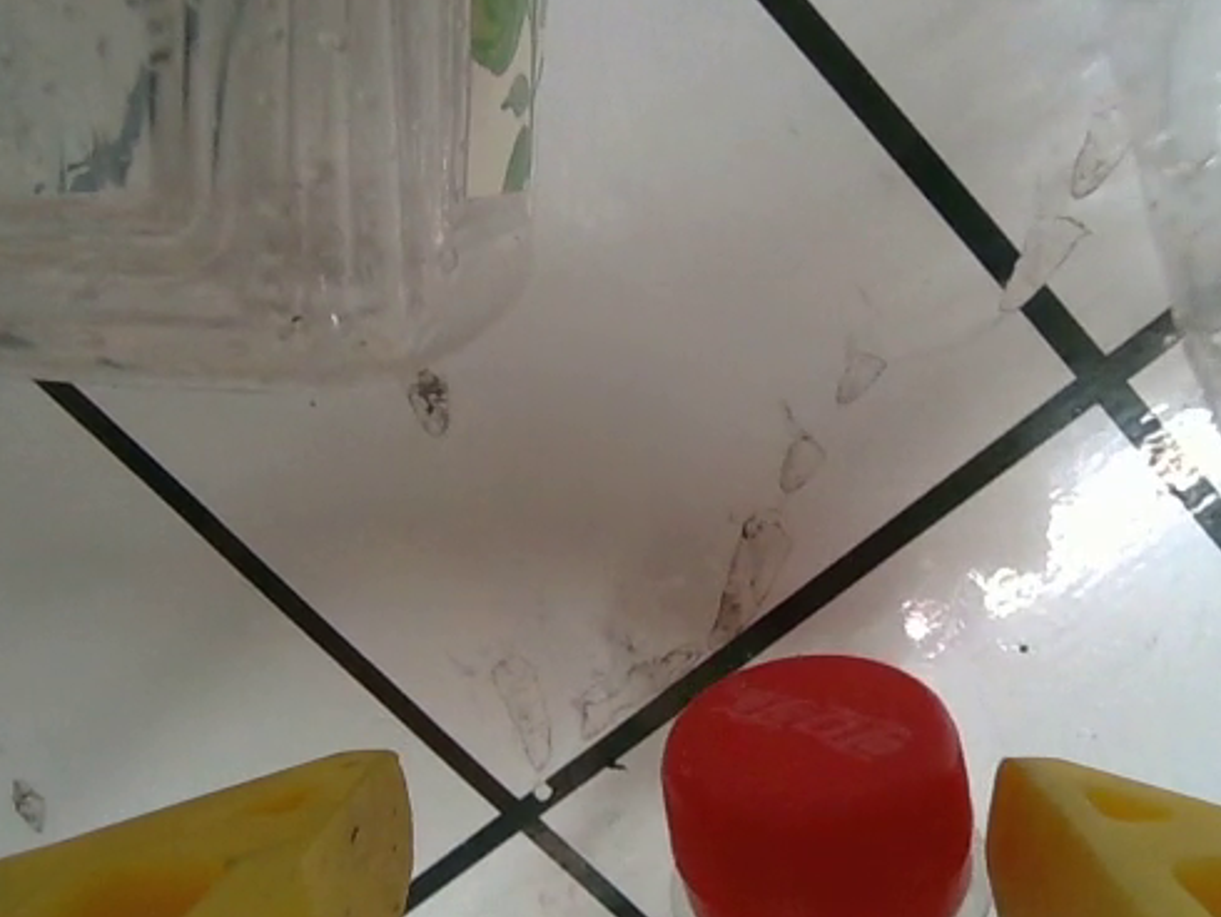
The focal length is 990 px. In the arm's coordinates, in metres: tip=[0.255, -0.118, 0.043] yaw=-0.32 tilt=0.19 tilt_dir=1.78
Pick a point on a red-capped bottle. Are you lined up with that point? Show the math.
Red-capped bottle: at (818, 801)
Going straight down, the gripper lands at: (697, 803)
Error right in the picture ~ 0.012 m
Error up in the picture ~ 0.005 m
Picture right, in the arm's axes = (cos(yaw), sin(yaw)) = (cos(-0.32), sin(-0.32)) = (0.949, -0.315)
Picture up, in the arm's axes = (-sin(yaw), cos(yaw)) = (0.315, 0.949)
Move = error right * picture right + error up * picture up = 0.012 * (0.949, -0.315) + 0.005 * (0.315, 0.949) = (0.013, 0.001) m
Target = tip + move = (0.255, -0.118) + (0.013, 0.001) = (0.268, -0.117) m
Length of the move = sqrt(0.013**2 + 0.001**2) = 0.013 m
Lined up (within 0.02 m)? 0.013 < 0.02, so yes
